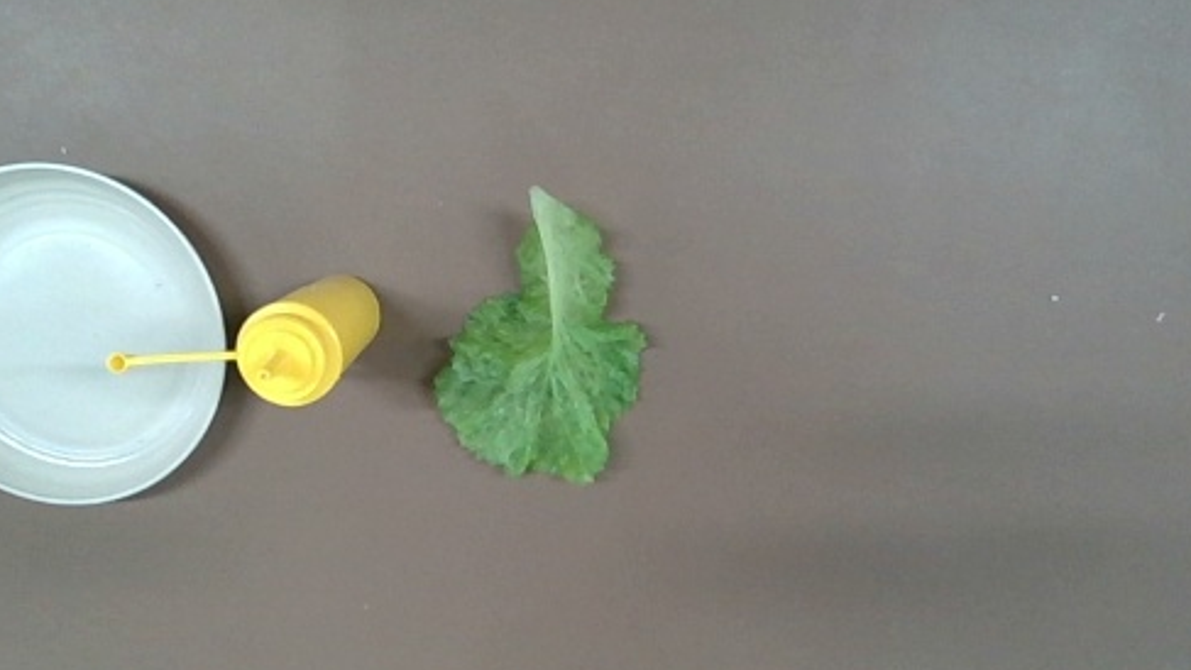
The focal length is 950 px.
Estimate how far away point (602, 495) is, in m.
0.581
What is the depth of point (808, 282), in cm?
55.1
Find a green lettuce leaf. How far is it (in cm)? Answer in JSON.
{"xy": [534, 390], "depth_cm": 55.0}
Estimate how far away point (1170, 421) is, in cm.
56.5
